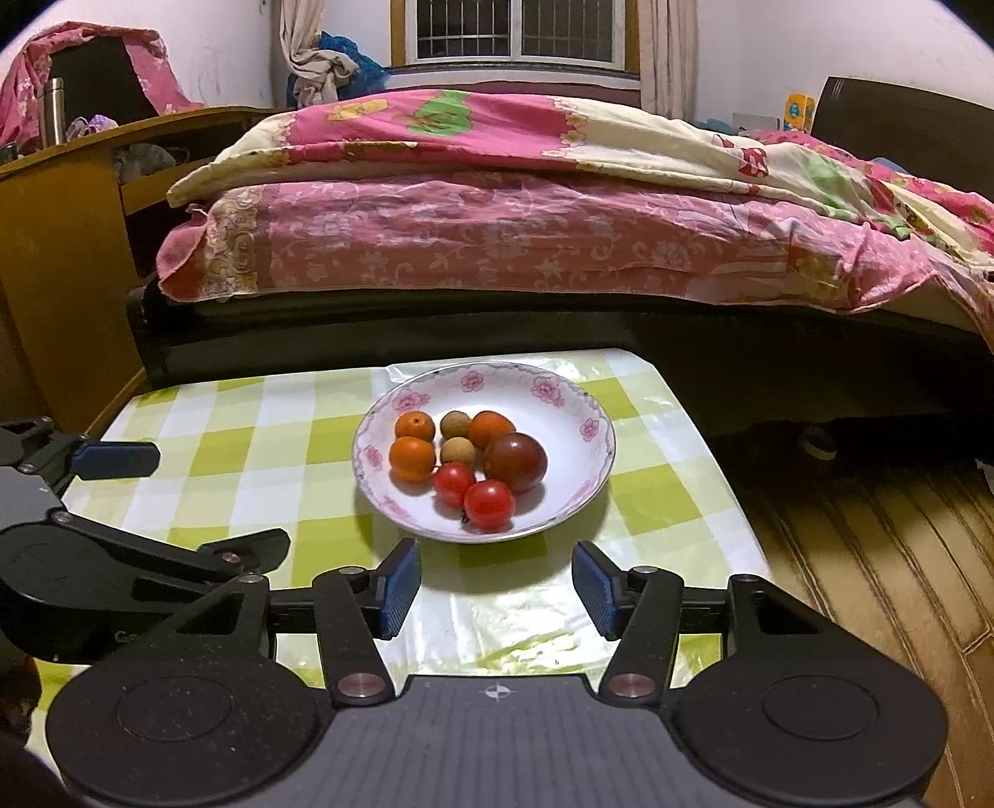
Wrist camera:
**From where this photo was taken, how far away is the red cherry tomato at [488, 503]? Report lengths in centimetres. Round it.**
approx. 27 cm

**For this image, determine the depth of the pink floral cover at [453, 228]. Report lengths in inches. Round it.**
approx. 15 in

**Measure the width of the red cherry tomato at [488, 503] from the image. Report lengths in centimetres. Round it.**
approx. 3 cm

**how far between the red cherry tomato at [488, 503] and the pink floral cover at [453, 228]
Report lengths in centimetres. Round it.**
approx. 25 cm

